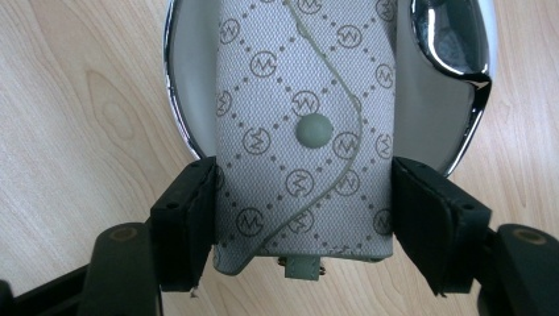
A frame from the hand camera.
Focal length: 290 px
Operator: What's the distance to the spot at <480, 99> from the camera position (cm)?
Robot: 10.3 cm
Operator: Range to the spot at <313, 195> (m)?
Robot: 0.080 m
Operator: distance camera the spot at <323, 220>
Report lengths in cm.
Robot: 8.0 cm
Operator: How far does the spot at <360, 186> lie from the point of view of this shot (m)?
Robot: 0.081 m
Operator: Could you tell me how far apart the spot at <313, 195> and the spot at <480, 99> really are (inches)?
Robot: 2.9 in
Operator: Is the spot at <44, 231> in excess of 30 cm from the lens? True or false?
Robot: False
